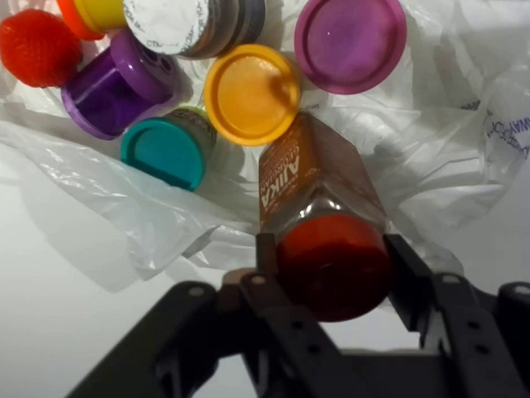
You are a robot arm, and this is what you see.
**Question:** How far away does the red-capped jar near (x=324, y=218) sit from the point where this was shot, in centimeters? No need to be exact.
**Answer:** 15

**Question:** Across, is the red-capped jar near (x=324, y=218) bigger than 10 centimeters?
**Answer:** nope

